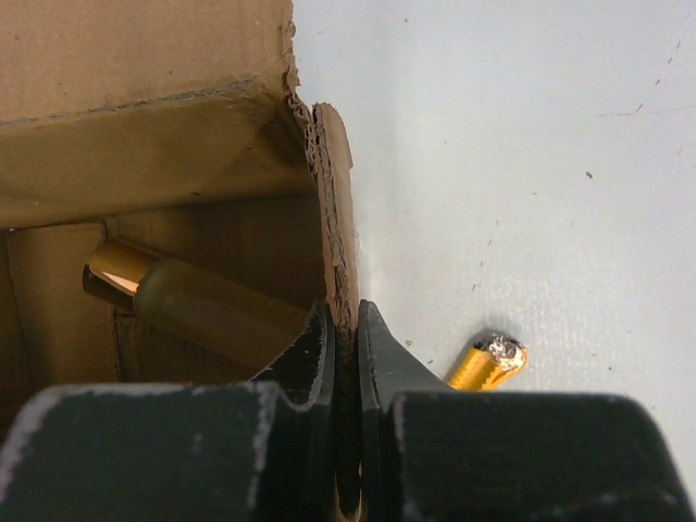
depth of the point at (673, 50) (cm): 27.7
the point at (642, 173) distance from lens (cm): 27.6
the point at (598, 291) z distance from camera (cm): 27.7
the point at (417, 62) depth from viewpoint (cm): 29.1
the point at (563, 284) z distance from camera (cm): 27.9
